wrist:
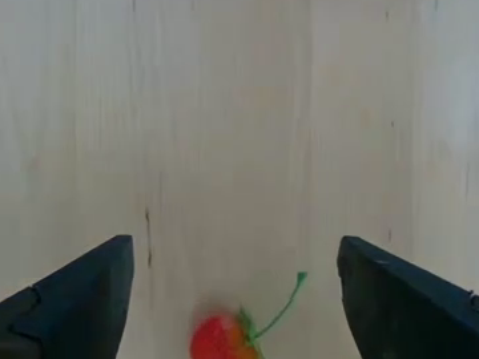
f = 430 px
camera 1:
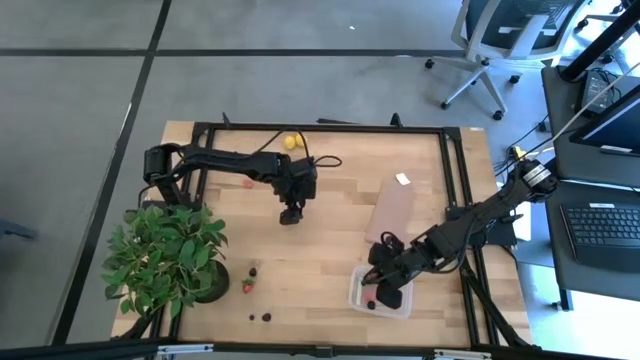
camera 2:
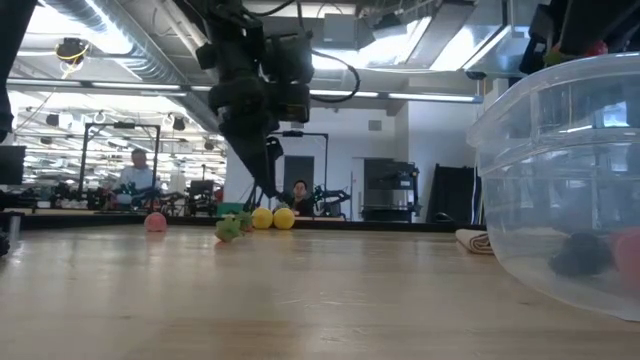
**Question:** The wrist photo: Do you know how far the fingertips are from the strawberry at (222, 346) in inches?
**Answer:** 2.9 in

